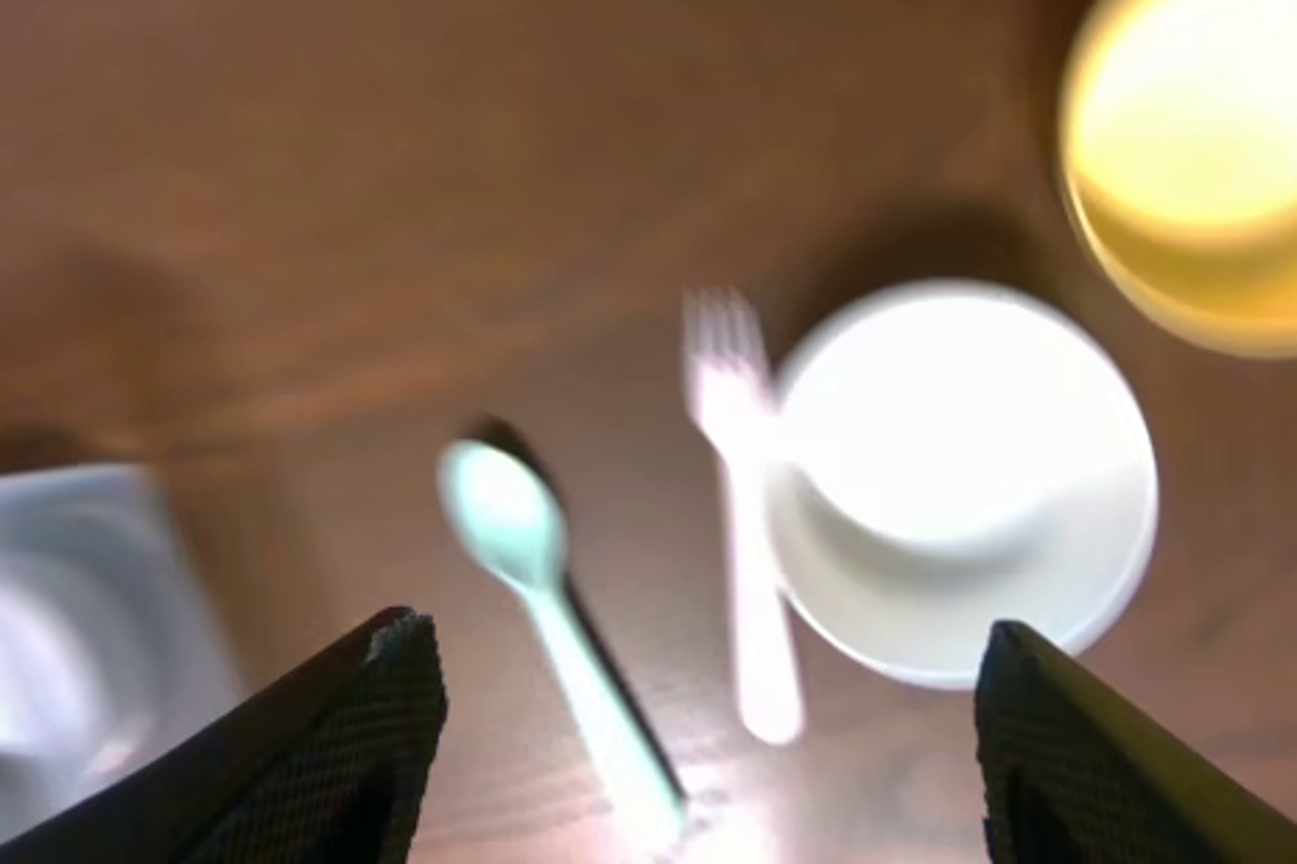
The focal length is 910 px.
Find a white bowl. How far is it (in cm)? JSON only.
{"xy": [968, 471], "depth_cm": 31.8}
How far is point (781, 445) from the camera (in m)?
0.32
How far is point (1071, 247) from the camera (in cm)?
31.3
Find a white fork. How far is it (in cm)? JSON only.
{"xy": [725, 356], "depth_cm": 32.0}
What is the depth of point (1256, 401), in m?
0.31
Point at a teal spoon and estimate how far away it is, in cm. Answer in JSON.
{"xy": [501, 510], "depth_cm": 32.5}
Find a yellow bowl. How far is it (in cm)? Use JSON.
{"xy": [1278, 96], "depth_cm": 30.1}
